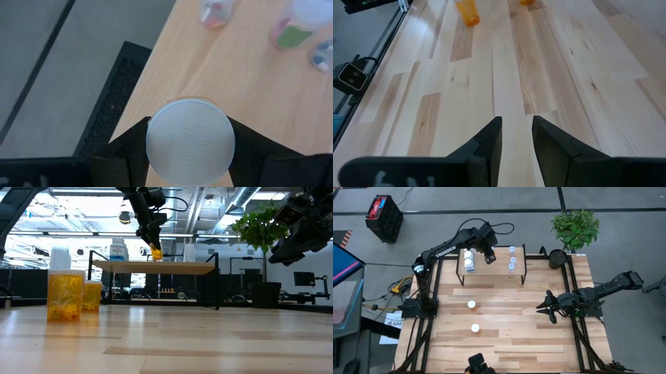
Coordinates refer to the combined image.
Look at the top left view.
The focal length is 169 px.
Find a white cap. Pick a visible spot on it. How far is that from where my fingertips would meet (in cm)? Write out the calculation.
Where the fingertips would meet: pixel (183, 124), depth ≈ 11.0 cm
White cap: pixel (189, 143), depth ≈ 8.1 cm
Forward = object depth − fingertip depth = 8.1 − 11.0 = -2.9 cm
Right of the fingertips ≈ 0.0 cm
Down from the fingertips ≈ 0.4 cm
Distance = √(forward² + right² + down²) = √((-2.9)² + 0.0² + 0.4²) = 2.9 cm
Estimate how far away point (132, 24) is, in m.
1.024
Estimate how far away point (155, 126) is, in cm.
8.4
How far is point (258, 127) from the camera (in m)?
0.164
